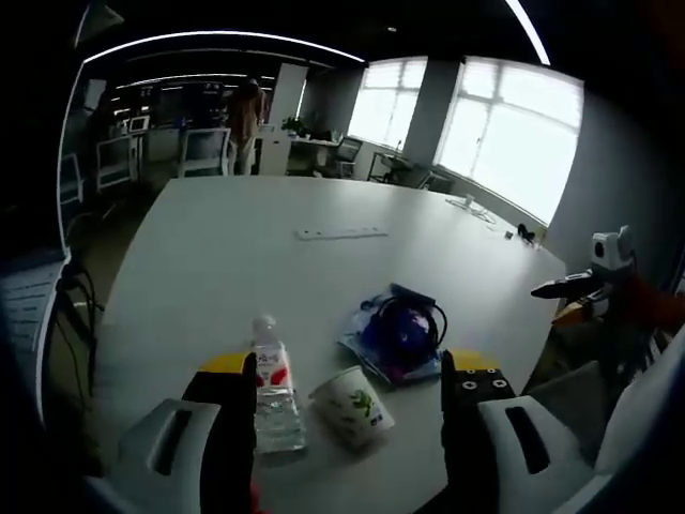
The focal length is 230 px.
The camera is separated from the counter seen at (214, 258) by 0.404 metres.
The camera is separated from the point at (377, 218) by 0.792 metres.
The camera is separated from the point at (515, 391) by 0.270 metres.
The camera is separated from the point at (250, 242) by 0.485 metres.
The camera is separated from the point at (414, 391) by 0.267 metres.
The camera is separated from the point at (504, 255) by 0.846 metres.
